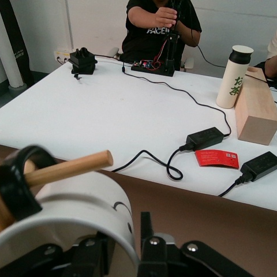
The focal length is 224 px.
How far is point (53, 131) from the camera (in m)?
0.665
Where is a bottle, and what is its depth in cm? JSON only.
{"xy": [234, 78], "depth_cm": 76.7}
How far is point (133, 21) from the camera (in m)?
1.199
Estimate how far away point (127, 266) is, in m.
0.156
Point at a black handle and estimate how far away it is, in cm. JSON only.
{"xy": [16, 184], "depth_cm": 12.1}
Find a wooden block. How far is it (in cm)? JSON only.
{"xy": [256, 112], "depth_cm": 65.8}
